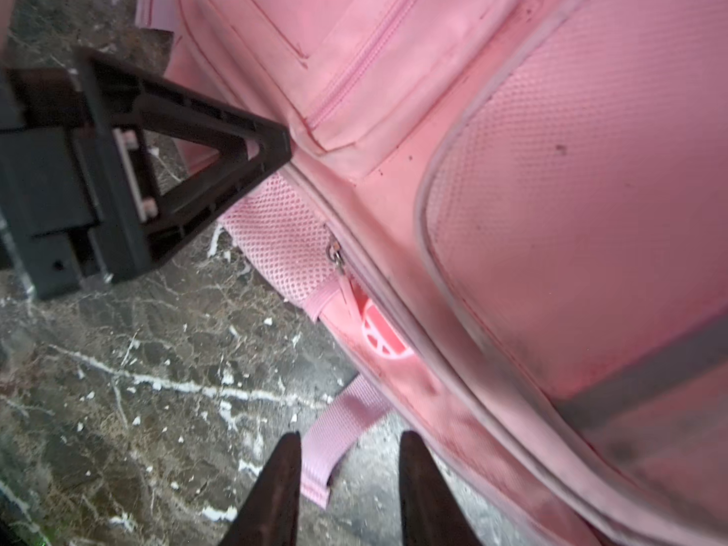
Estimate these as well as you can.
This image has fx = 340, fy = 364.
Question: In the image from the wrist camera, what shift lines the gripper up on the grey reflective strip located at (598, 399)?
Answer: I'd say 0.078 metres right and 0.006 metres up.

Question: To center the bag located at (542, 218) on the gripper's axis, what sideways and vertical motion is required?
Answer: Adjust 0.064 metres right and 0.049 metres up.

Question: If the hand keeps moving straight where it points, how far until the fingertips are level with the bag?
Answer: 0.040 metres more.

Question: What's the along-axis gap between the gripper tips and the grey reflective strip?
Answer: Something like 0.011 metres.

